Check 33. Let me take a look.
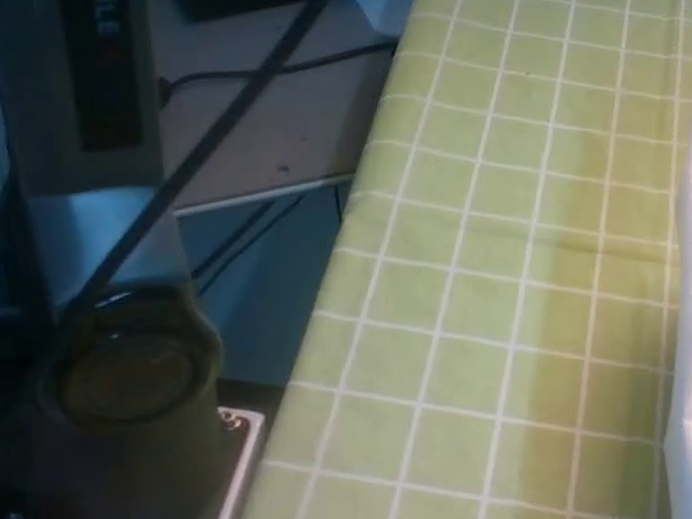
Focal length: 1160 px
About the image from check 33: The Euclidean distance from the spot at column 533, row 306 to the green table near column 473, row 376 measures 2.3 inches.
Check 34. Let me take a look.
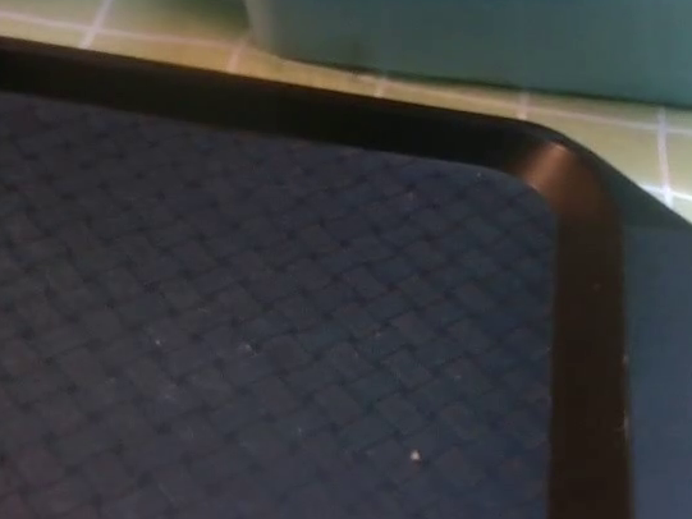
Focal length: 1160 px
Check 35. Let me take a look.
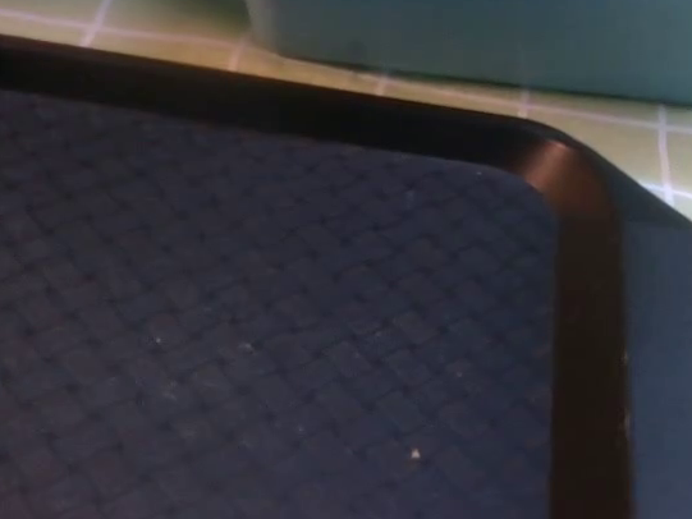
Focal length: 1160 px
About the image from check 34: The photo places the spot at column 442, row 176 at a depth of 13.7 inches.
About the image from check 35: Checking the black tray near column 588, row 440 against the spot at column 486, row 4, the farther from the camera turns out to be the spot at column 486, row 4.
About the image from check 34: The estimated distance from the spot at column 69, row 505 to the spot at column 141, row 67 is 6.0 inches.
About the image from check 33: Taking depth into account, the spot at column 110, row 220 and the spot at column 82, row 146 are 1.3 inches apart.
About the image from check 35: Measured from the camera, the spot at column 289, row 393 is 11.0 inches away.
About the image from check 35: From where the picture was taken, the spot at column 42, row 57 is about 14.3 inches away.
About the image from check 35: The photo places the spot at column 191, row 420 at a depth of 10.7 inches.
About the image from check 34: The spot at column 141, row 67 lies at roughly 14.2 inches from the camera.
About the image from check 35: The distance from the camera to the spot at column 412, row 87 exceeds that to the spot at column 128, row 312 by 3.6 inches.
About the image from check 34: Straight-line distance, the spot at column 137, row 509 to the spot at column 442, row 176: 5.6 inches.
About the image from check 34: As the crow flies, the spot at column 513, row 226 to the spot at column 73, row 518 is 5.7 inches.
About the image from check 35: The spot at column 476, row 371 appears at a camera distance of 11.3 inches.
